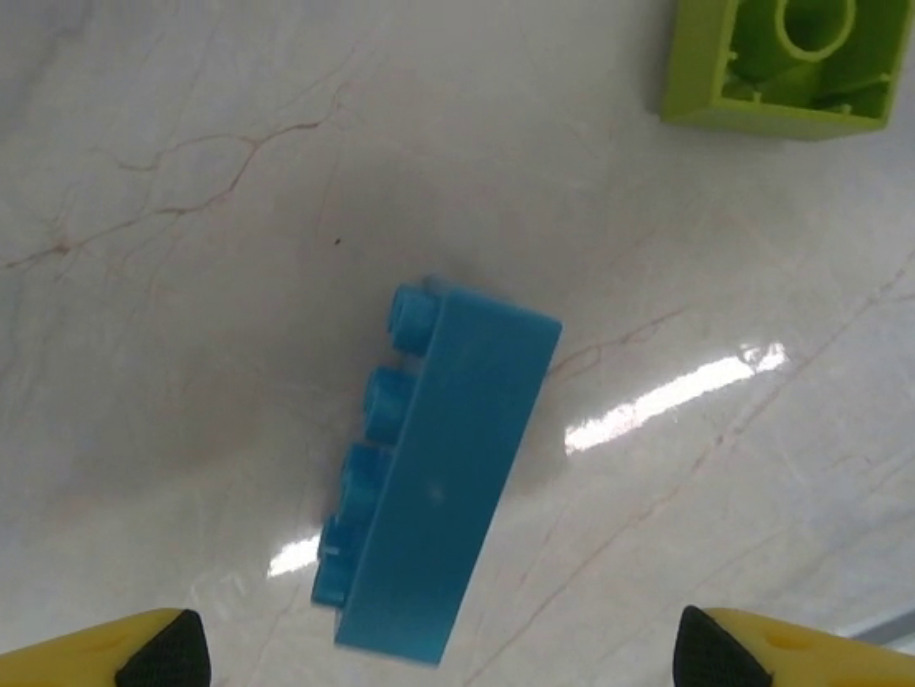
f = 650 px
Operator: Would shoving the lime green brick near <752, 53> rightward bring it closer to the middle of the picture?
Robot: No
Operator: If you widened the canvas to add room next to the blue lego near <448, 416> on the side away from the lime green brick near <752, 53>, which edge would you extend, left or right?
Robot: Left
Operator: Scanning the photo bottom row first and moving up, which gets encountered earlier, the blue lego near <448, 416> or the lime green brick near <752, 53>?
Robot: The blue lego
